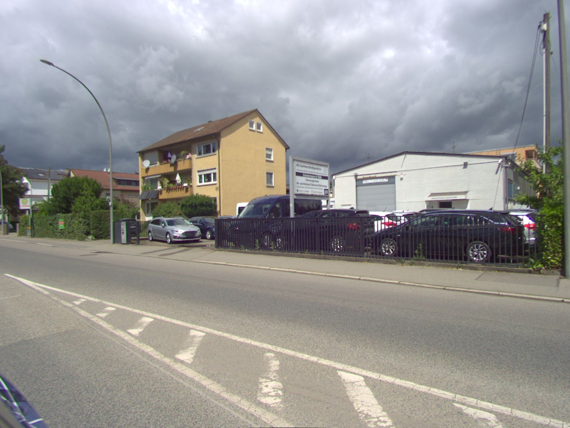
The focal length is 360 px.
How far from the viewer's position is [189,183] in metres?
36.5

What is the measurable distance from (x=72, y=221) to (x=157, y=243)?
364 inches

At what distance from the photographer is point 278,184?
40.0 m

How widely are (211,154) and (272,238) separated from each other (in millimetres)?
23093

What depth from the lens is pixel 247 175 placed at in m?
36.2

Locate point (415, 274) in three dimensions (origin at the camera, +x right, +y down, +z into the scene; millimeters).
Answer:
(3297, 1475, 8935)

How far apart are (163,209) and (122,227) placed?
1446cm

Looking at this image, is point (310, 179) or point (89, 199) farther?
point (89, 199)

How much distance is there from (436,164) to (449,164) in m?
1.02

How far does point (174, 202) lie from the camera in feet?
134

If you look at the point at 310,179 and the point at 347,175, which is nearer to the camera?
the point at 310,179

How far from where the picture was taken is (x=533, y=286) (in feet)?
23.4

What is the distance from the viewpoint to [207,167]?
34.9m

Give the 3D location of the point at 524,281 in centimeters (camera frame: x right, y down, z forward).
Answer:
(515, 141, 758)

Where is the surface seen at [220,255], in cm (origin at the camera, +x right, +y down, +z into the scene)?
(-259, 162, 1427)

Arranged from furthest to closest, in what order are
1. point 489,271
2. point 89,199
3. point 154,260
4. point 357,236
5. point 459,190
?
point 459,190 → point 89,199 → point 154,260 → point 357,236 → point 489,271

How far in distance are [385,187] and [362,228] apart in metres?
22.5

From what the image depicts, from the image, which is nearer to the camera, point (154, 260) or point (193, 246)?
point (154, 260)

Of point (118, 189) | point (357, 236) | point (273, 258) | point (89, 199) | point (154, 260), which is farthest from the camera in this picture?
point (118, 189)

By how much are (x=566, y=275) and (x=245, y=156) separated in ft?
101

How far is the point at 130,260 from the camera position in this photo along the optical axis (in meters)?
13.9

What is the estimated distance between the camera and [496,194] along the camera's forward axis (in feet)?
87.8

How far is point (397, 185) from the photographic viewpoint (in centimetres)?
3168
